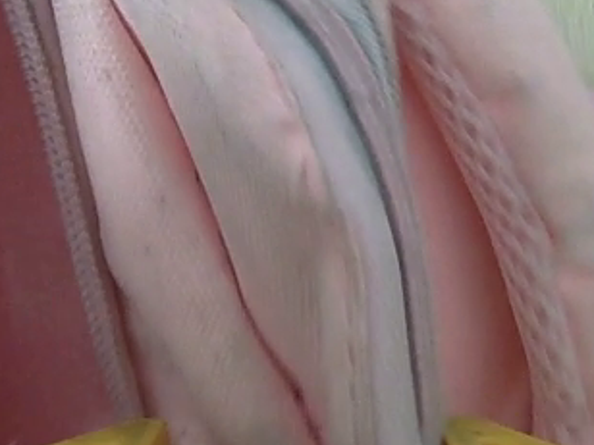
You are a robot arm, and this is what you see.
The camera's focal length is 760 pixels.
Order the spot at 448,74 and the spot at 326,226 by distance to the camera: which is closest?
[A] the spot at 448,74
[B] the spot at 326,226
B
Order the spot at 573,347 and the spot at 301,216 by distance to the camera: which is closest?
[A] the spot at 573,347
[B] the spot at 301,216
B
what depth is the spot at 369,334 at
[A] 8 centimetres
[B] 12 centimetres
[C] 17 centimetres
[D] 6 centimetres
A
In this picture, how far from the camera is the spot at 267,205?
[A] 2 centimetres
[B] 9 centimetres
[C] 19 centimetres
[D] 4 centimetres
B
